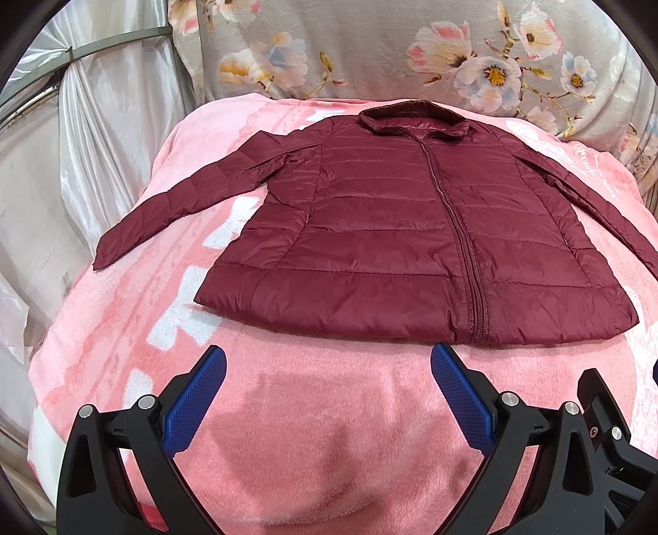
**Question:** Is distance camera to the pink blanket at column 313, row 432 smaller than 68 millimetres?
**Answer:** no

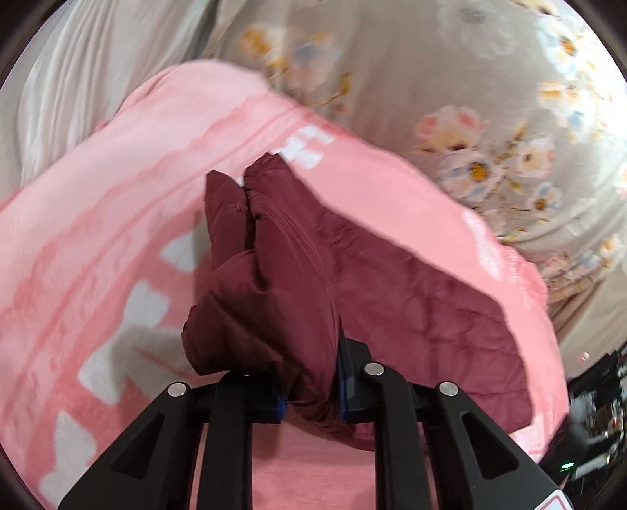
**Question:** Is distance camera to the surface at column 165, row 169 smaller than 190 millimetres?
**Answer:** no

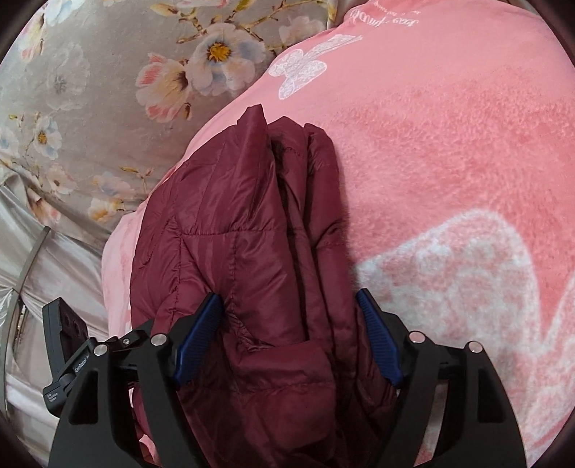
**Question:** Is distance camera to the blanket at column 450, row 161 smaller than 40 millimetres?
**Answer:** no

